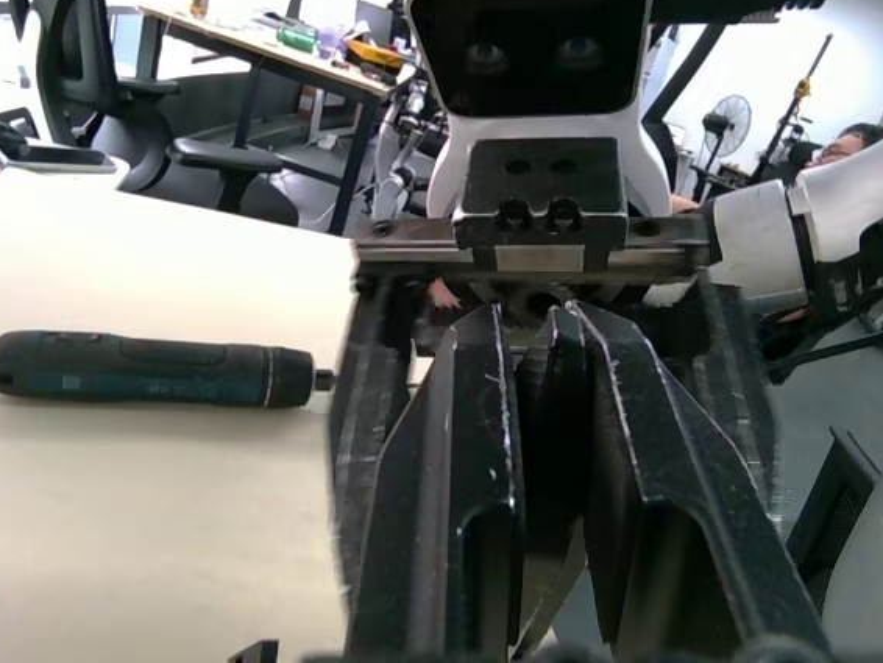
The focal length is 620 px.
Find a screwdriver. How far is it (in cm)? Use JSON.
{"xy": [142, 368], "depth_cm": 34.9}
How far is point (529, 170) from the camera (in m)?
0.124
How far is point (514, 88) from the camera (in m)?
0.124
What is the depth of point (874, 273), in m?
0.267
